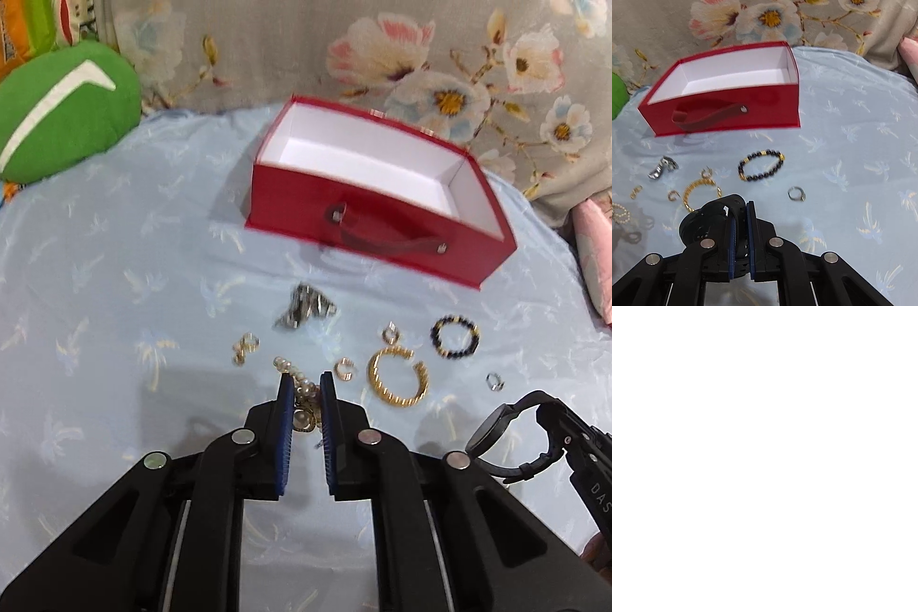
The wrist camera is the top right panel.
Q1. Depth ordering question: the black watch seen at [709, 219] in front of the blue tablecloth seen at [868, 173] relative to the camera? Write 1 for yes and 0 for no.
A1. 1

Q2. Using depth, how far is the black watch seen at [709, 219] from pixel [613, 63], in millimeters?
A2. Approximately 780 mm

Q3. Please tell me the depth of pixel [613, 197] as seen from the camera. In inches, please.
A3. Approximately 9.6 in

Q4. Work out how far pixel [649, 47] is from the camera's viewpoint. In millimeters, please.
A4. Approximately 451 mm

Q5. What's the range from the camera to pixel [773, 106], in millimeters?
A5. Approximately 297 mm

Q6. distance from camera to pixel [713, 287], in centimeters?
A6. Approximately 15.1 cm

